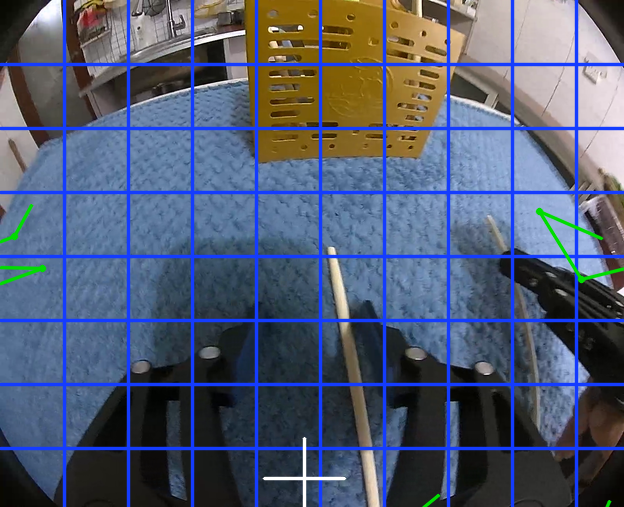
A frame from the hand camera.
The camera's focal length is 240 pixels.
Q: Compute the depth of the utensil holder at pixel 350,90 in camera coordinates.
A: 14 cm from the camera.
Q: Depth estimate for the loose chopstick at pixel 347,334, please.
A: The loose chopstick at pixel 347,334 sits about 12 cm away.
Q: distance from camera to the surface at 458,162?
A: It's 21 cm away.
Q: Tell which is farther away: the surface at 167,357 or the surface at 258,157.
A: The surface at 258,157.
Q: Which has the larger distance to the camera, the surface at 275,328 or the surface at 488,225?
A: That's the surface at 488,225.
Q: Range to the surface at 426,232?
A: Around 16 cm.
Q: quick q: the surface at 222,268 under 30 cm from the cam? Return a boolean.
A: true
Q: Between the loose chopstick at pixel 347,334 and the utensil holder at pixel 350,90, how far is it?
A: Approximately 15 cm.
